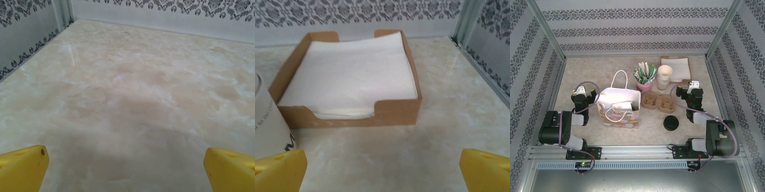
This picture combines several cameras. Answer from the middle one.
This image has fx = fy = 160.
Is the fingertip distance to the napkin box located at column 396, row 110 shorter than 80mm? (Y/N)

N.

